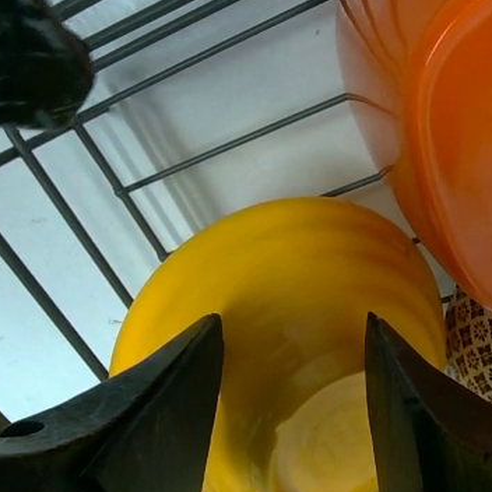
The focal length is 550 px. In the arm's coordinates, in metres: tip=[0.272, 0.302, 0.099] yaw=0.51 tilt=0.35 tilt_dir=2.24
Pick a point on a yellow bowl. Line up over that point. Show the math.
Yellow bowl: at (292, 271)
Spot straight below the gripper: (291, 329)
Error right in the image ≈ -0.001 m
Error up in the image ≈ 0.011 m
Image right, in the arm's axes = (cos(yaw), sin(yaw)) = (cos(0.51), sin(0.51)) = (0.873, 0.488)
Image up, in the arm's axes = (-sin(yaw), cos(yaw)) = (-0.488, 0.873)
Move = error right × image right + error up × image up = -0.001 × (0.873, 0.488) + 0.011 × (-0.488, 0.873) = (-0.006, 0.009) m
New position = tip + move = (0.272, 0.302) + (-0.006, 0.009) = (0.266, 0.311) m
Distance to move = √((-0.006)² + 0.009²) = 0.011 m
Lined up before moving (within 0.02 m)? 0.011 < 0.02, so yes
